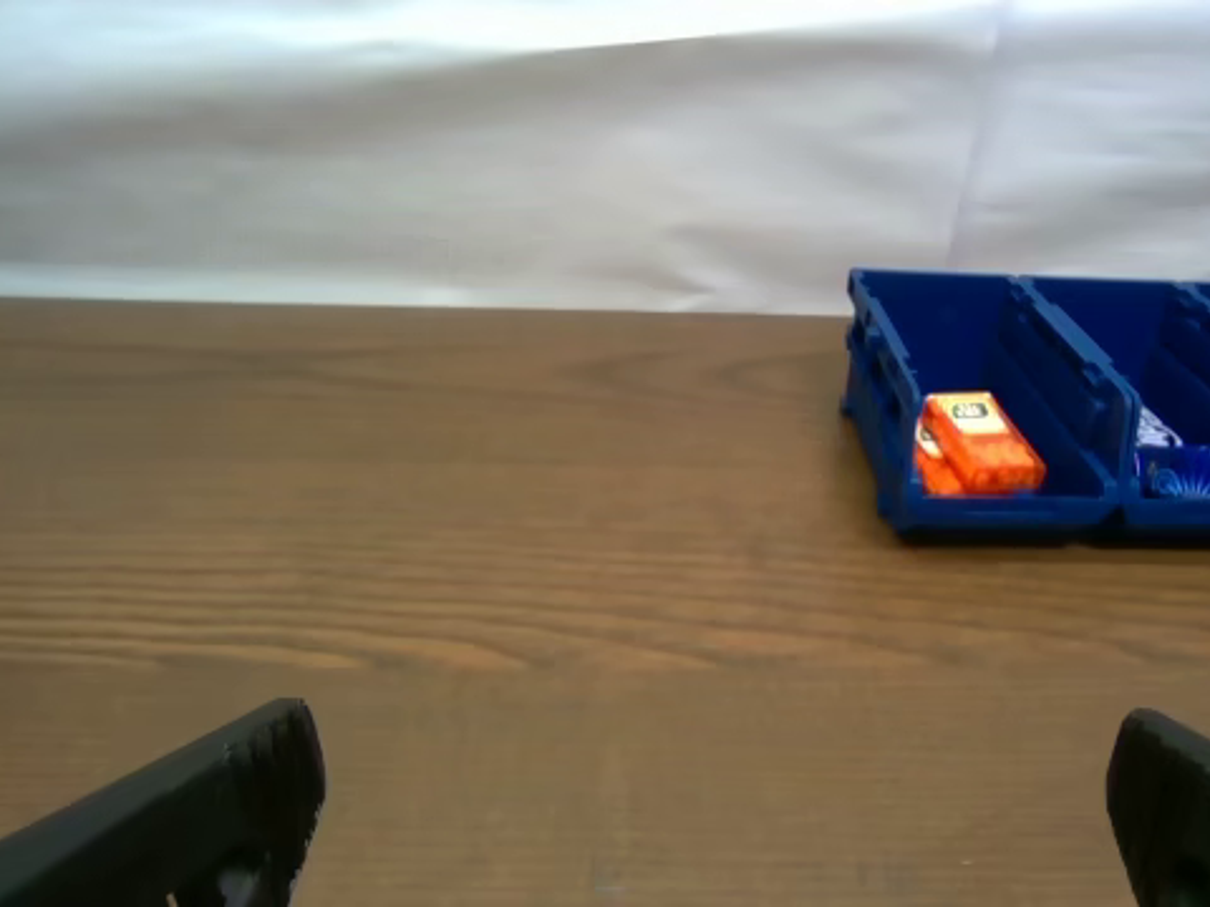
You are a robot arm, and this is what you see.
**Kindly provide the distance between the orange candy at pixel (976,442) and the tray at pixel (881,379).
(a) 0.057 m
(b) 0.123 m**
(a) 0.057 m

**Figure out the length of the orange candy.
(a) 0.122 m
(b) 0.060 m**
(b) 0.060 m

